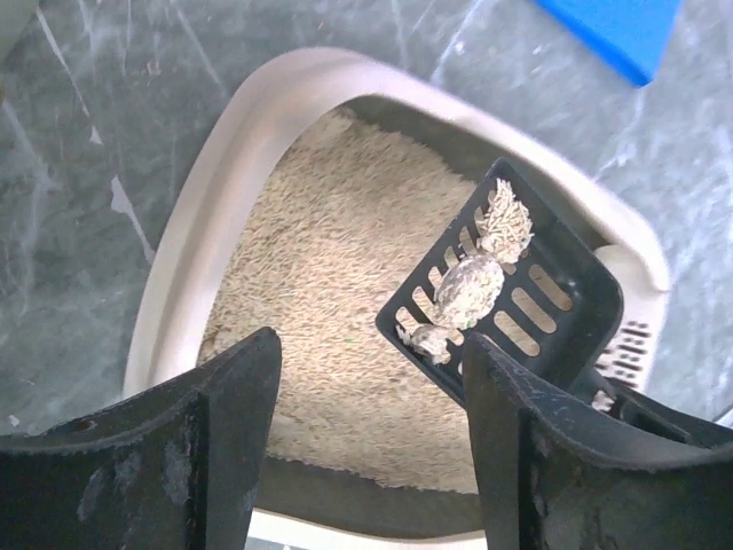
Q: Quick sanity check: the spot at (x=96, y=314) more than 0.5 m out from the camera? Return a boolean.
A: False
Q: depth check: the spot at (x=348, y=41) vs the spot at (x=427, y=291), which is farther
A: The spot at (x=348, y=41)
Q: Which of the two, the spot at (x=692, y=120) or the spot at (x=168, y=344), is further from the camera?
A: The spot at (x=692, y=120)
